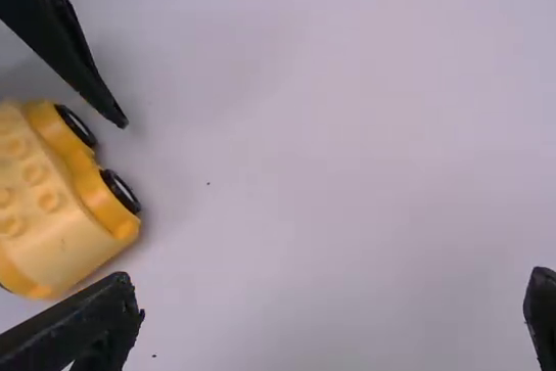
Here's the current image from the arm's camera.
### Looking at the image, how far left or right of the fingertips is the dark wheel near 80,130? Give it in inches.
5.3 inches left

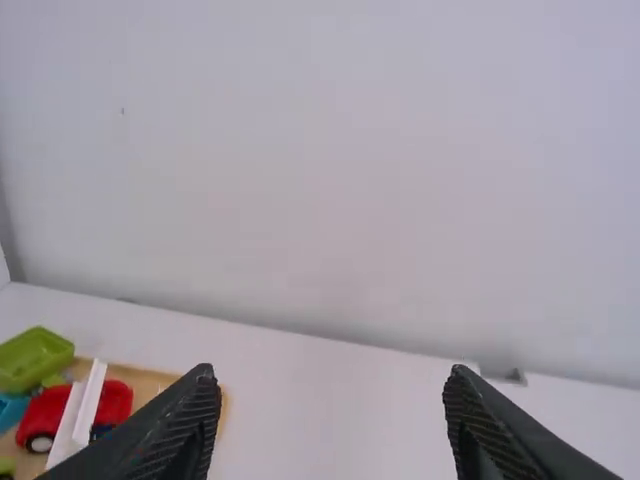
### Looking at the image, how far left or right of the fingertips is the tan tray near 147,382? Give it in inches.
8.5 inches left

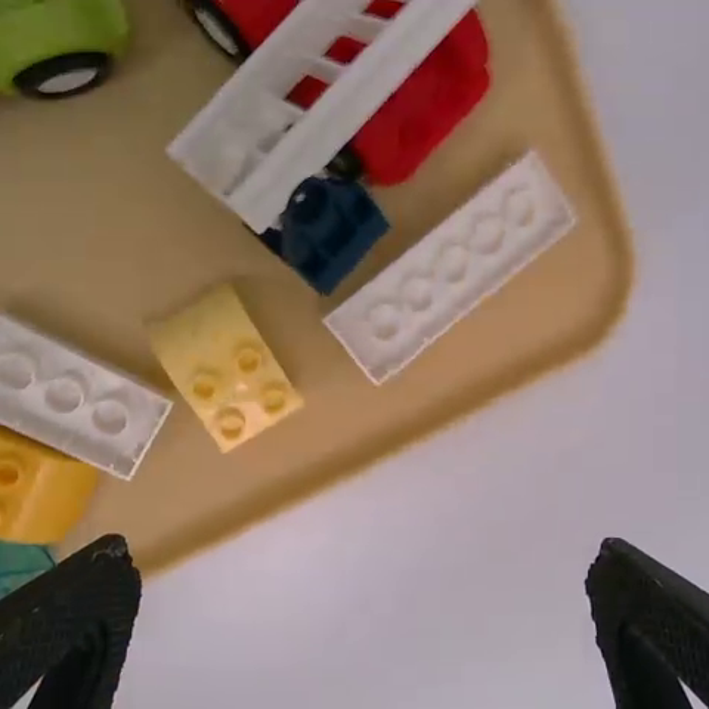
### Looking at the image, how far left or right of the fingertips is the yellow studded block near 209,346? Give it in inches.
1.9 inches left

